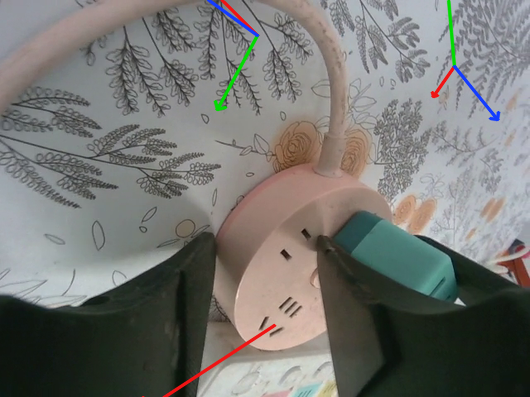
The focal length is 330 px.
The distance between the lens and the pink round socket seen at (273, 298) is 6.0 inches.
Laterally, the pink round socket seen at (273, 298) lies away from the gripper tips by 0.2 inches right.
